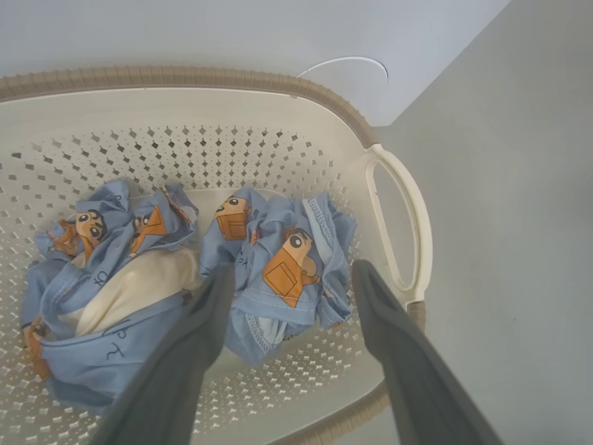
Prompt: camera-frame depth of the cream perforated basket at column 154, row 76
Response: 192 millimetres

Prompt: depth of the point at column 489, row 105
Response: 437 millimetres

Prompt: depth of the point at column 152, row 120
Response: 215 millimetres

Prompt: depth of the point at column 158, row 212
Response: 240 millimetres

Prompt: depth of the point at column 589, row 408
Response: 344 millimetres

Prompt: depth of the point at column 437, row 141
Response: 395 millimetres

